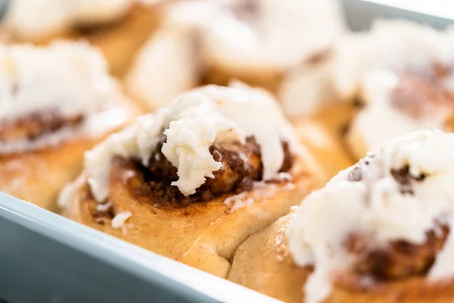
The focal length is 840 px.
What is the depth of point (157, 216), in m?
0.258
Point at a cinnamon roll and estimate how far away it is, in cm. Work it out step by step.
Position in the image: (194, 177)
Opposite edges: (65, 211), (303, 148)
Size in pixels = sqrt((303 - 65)^2 + (211 - 148)^2) = 246 px
Real size: about 7.7 cm
Depth = focal length * real size / size in pixels = 840 * 7.7 / 246 = 26.3 cm
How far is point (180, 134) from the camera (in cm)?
24.9
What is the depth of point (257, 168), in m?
0.267
